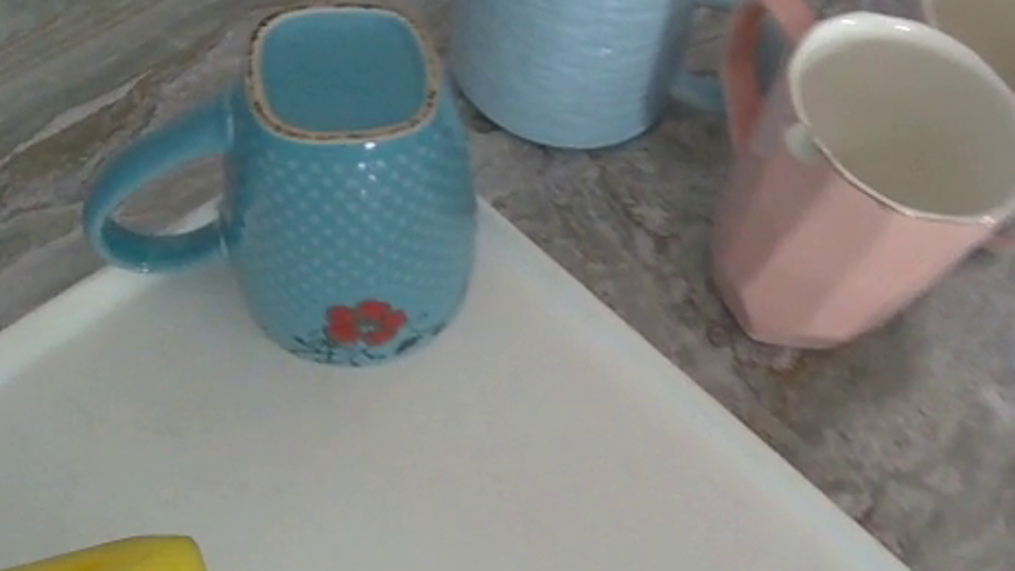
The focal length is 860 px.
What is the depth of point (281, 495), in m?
0.270
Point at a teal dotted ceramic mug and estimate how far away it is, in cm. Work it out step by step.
Location: (351, 208)
Edge pixels: (192, 107), (473, 246)
Apparent span = sqrt((473 - 192)**2 + (246 - 107)**2) = 313 px
Physical span ~ 9.3 cm
Distance = focal length * physical span / apparent span = 860 * 9.3 / 313 = 25.6 cm
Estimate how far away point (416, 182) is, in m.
0.237
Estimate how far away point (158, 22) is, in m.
0.357
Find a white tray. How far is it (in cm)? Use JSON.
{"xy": [460, 569], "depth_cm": 27.0}
